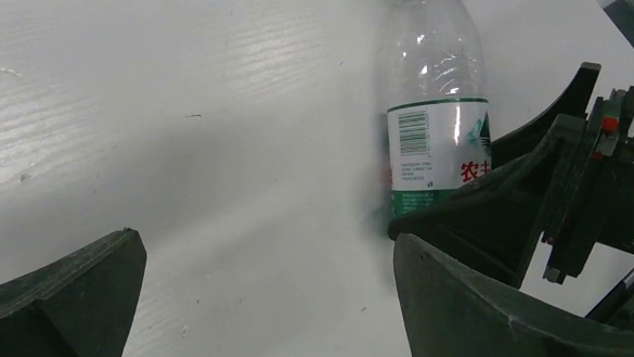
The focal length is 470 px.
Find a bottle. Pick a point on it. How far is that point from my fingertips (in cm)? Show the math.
Where the fingertips would meet: at (266, 241), depth: about 14.9 cm
Bottle: at (439, 104), depth: about 28.8 cm
Forward = object depth - fingertip depth = 28.8 - 14.9 = 13.9 cm
Right of the fingertips: about 10.2 cm
Down from the fingertips: about -6.8 cm
Total distance = sqrt(forward^2 + right^2 + down^2) = sqrt(13.9^2 + 10.2^2 + (-6.8)^2) = 18.5 cm
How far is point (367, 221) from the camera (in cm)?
32.1
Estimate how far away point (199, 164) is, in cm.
26.2
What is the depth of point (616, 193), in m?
0.22
